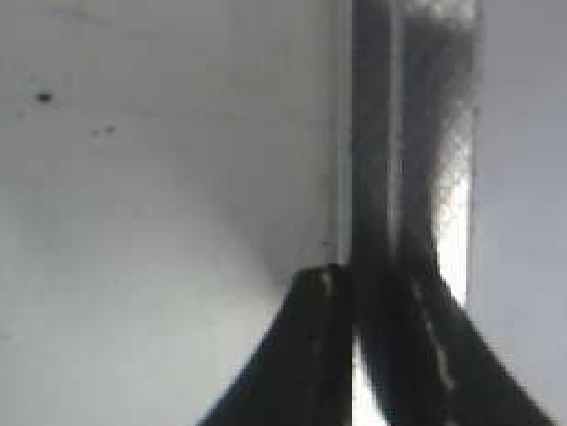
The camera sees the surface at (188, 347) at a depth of 0.13 metres.
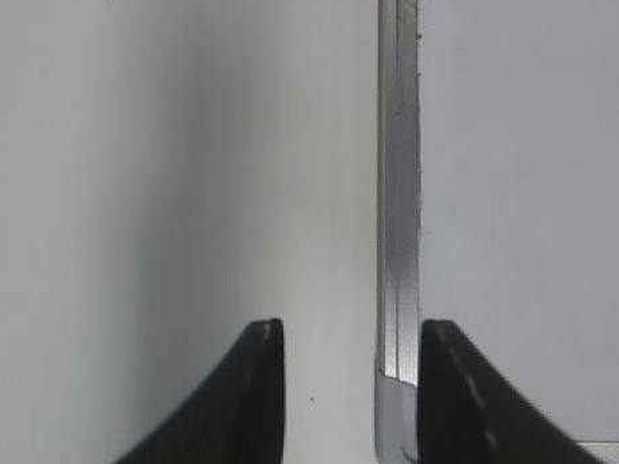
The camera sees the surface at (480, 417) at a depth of 0.08 metres.
